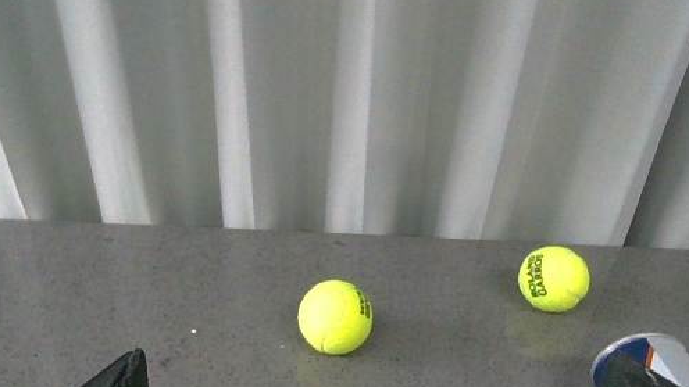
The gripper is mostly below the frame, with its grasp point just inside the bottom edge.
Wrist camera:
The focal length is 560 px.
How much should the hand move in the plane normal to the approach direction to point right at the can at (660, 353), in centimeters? right 23.9 centimeters / down 19.0 centimeters
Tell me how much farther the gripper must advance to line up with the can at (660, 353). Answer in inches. 9.2 inches
